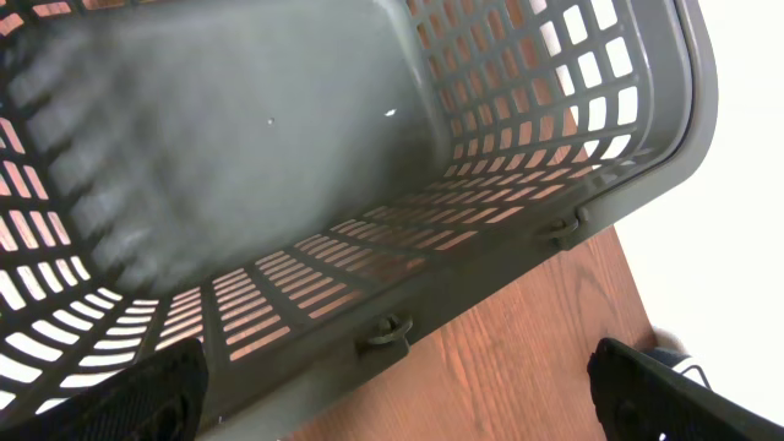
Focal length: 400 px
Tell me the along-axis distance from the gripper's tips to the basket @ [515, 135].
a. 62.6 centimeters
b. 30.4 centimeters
b
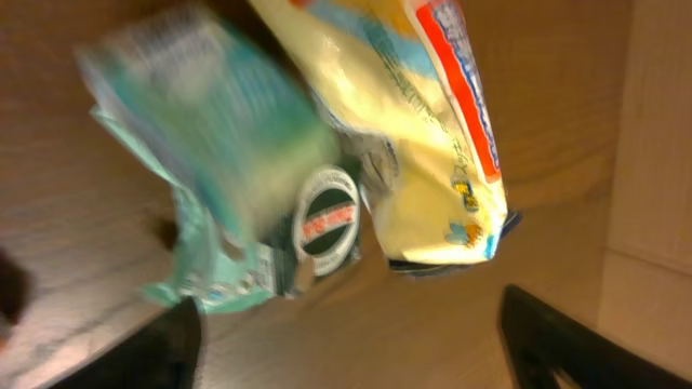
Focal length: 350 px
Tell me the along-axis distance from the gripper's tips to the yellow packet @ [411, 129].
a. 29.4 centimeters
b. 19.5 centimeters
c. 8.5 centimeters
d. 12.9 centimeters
c
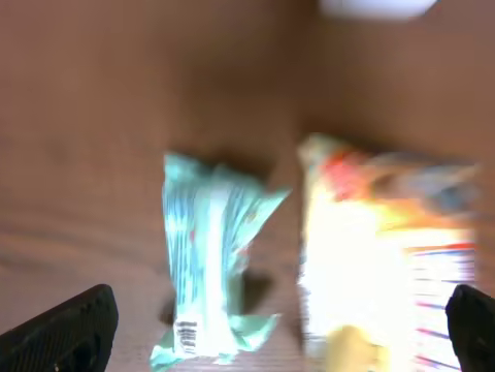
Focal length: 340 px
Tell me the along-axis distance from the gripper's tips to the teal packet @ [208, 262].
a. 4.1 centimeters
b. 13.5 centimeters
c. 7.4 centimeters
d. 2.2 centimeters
c
